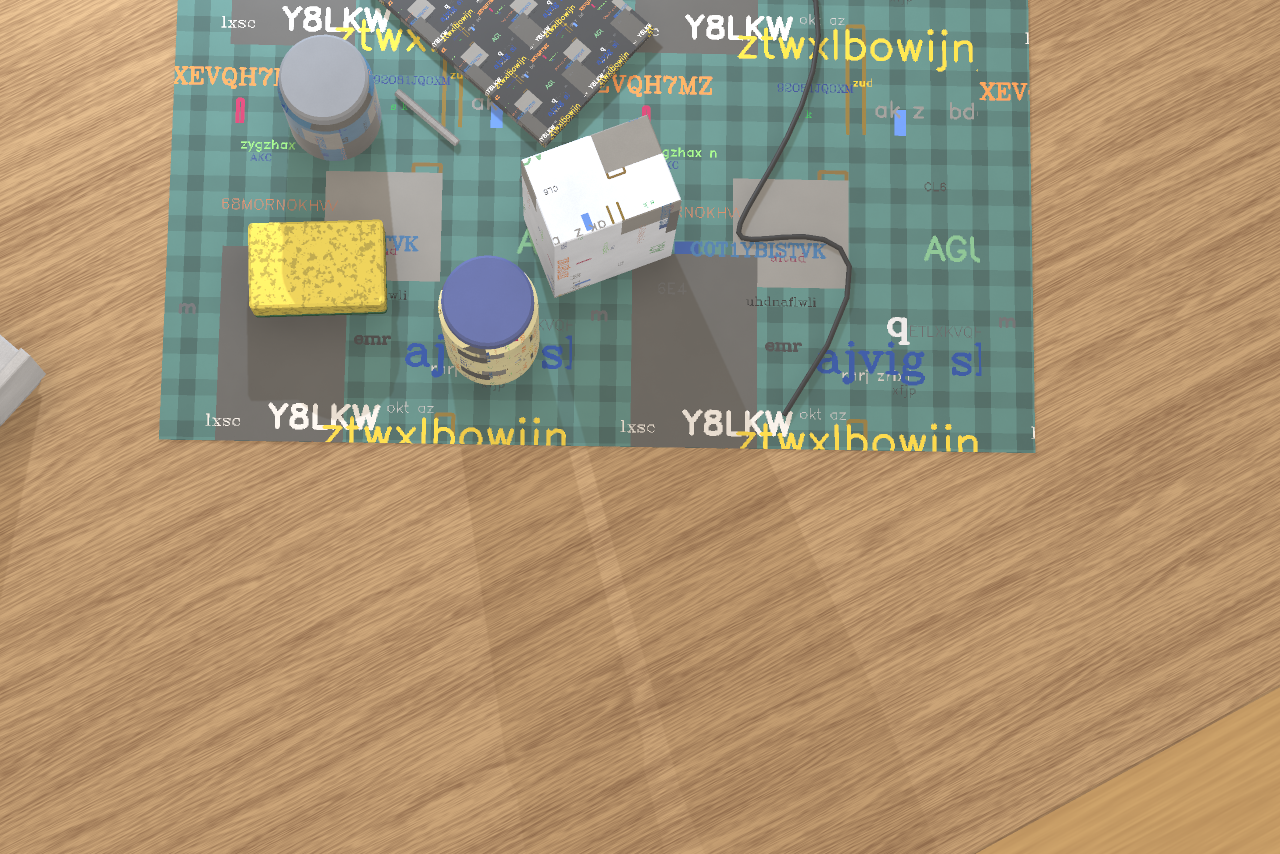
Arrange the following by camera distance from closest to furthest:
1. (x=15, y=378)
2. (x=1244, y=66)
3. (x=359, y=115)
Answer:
(x=15, y=378) < (x=359, y=115) < (x=1244, y=66)

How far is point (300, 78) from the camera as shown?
1782mm

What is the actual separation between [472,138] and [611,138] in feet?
0.646

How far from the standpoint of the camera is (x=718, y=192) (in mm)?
1886

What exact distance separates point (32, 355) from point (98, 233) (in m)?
0.103

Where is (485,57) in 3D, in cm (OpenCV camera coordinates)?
(-11.6, -27.8, 188.7)

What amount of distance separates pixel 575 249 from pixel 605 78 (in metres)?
0.204

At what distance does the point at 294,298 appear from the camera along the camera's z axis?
1.827 meters

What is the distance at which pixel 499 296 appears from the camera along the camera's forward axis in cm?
172.5

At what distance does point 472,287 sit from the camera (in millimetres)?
1726

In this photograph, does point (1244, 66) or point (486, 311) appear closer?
point (486, 311)

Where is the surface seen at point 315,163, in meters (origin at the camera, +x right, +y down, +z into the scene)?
(-0.243, -0.198, 1.880)

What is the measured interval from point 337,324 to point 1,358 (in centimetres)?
24.6

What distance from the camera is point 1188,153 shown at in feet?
6.248

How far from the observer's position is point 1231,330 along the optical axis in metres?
1.882

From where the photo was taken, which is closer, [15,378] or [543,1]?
[15,378]

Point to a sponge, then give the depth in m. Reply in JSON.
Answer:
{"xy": [317, 268], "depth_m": 1.831}

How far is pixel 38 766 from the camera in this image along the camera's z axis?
180.0cm
